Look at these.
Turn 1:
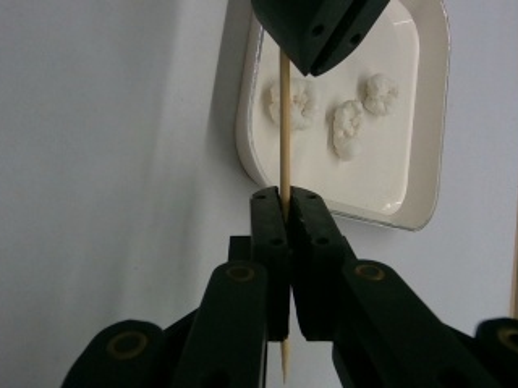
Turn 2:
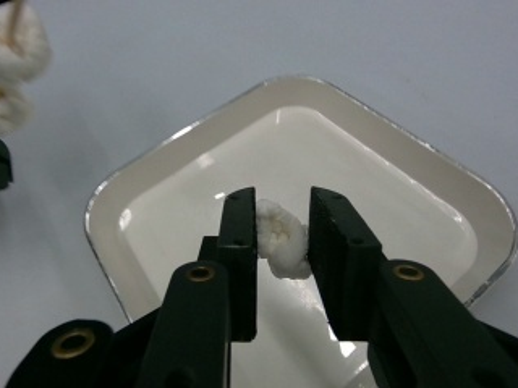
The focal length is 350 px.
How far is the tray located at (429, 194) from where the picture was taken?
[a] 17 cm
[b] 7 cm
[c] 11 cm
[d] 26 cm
[a] 17 cm
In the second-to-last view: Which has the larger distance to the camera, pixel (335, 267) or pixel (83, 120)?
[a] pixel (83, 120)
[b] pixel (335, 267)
[a] pixel (83, 120)
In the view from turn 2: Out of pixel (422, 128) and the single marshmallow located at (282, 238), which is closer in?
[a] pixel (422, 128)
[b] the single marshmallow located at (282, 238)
[b] the single marshmallow located at (282, 238)
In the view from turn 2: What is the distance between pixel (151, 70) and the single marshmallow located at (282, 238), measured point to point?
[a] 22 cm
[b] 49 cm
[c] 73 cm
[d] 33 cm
[a] 22 cm
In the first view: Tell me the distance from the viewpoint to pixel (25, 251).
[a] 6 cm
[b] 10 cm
[b] 10 cm
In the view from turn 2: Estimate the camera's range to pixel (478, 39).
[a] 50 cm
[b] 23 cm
[b] 23 cm
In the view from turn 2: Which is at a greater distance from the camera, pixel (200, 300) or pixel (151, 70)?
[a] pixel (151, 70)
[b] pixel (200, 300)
[a] pixel (151, 70)
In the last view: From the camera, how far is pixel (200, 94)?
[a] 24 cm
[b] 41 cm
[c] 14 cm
[a] 24 cm
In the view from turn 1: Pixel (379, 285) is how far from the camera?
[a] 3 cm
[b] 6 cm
[b] 6 cm
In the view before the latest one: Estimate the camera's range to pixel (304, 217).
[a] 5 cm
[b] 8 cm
[b] 8 cm
